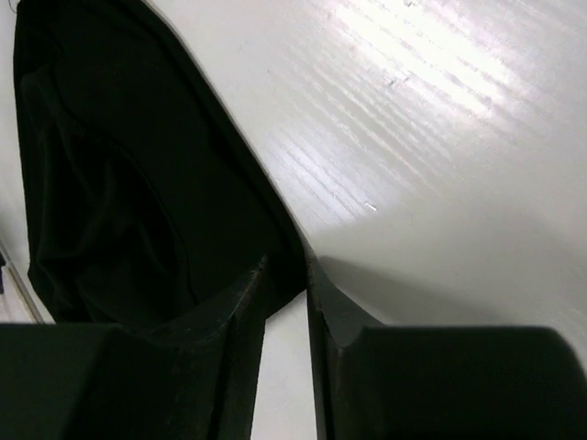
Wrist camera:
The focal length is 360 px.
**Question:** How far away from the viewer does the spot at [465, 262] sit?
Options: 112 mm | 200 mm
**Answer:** 112 mm

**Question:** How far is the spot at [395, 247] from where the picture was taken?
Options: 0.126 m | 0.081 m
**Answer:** 0.126 m

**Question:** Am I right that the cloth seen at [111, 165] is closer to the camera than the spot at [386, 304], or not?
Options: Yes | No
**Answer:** No

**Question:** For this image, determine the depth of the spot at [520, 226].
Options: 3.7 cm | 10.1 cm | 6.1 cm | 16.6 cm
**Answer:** 10.1 cm

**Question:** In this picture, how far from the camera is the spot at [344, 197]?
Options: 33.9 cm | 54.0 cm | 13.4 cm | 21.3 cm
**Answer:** 13.4 cm

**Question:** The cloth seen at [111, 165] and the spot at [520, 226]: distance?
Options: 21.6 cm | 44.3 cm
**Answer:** 21.6 cm

